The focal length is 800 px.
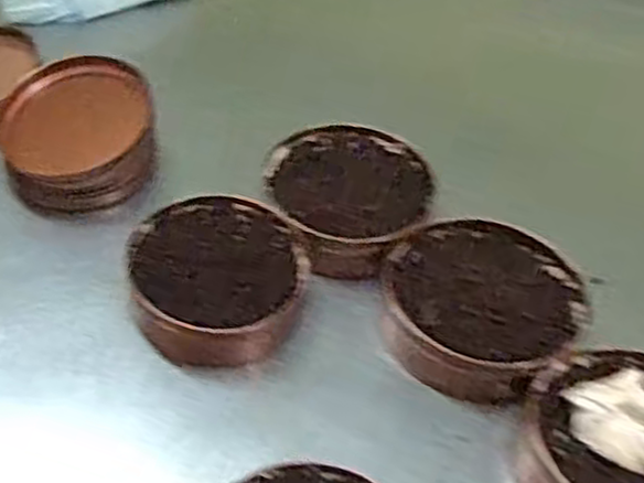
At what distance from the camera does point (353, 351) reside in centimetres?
67.0

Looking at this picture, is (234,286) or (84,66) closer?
(234,286)

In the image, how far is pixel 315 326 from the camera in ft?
2.218

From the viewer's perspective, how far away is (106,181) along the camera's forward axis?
2.395 ft

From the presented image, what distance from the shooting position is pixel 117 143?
0.734 metres

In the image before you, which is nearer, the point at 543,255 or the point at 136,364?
the point at 136,364

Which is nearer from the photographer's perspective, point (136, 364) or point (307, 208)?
point (136, 364)

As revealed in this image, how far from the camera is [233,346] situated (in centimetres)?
65.9

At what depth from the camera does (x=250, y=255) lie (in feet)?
2.268

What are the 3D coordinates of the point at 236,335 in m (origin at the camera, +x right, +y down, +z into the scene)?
(-0.071, 0.078, 0.663)

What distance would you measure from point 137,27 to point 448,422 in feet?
2.005

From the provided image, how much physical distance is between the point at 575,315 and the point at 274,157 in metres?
0.286

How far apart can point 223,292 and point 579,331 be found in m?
0.274

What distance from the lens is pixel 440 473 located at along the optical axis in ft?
2.066

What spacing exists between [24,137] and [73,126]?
54 mm

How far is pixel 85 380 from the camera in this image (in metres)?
0.612

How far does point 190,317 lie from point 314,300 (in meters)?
0.105

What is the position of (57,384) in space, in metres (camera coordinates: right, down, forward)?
(-0.208, 0.114, 0.604)

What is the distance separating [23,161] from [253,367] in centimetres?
30.5

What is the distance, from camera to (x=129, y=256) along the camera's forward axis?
0.663 metres

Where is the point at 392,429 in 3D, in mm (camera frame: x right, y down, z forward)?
(51, 147, 648)
